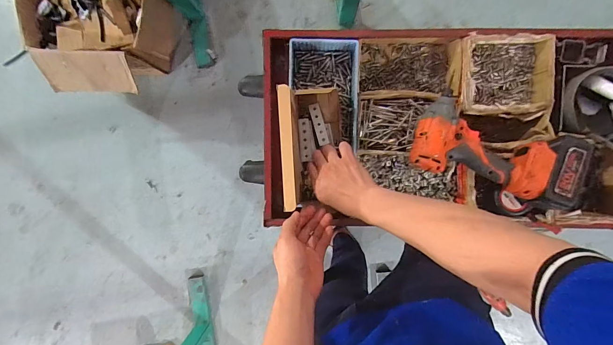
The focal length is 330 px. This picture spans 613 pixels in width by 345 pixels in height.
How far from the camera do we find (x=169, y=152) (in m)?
1.302

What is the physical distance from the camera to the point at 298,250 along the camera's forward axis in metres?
0.452

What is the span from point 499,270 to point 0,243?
172.7 centimetres

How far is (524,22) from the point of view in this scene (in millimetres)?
1261

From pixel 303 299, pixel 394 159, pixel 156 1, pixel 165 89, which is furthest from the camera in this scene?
pixel 165 89

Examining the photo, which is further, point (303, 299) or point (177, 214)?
point (177, 214)

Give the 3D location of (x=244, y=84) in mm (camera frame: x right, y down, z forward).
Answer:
(-113, -161, 601)

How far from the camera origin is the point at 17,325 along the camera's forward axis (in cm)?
133.6

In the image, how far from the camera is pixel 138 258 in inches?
51.44

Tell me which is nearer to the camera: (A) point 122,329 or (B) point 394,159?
(B) point 394,159

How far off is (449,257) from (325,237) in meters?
0.206

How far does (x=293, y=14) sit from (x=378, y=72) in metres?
0.772

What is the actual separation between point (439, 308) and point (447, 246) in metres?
0.198

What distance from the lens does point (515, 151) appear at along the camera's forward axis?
0.567 metres

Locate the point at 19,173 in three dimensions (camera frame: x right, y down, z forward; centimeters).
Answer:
(-113.3, 0.5, 129.4)

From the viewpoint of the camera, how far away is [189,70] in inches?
50.14

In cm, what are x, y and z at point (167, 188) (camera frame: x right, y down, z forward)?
(-55.9, 6.5, 131.3)

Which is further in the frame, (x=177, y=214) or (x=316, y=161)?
(x=177, y=214)

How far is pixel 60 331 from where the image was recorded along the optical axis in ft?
4.353

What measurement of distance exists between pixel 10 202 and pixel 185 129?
29.52 inches

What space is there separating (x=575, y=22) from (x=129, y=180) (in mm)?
1889

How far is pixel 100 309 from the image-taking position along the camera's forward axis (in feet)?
4.319

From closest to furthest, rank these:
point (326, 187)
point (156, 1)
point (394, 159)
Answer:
1. point (326, 187)
2. point (394, 159)
3. point (156, 1)
